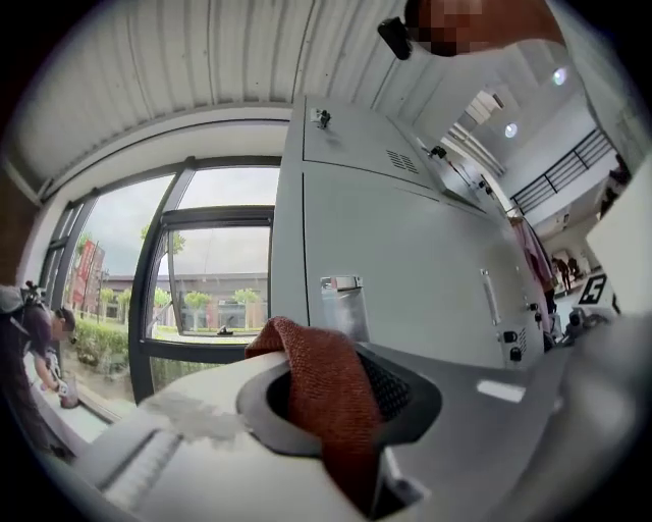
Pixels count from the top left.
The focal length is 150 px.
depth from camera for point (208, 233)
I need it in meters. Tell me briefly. From where the picture was taken, point (208, 233) is about 0.943m away.
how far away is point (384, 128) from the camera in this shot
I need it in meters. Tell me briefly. Point (384, 128) sits 0.337m from the camera.
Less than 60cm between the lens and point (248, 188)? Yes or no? No.
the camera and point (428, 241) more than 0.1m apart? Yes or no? Yes.
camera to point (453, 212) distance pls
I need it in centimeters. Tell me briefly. Relative to the camera, point (453, 212) sits at a depth of 25.5cm.
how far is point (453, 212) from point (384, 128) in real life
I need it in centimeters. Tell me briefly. The distance from point (384, 128) to point (453, 212) is 30.5cm.
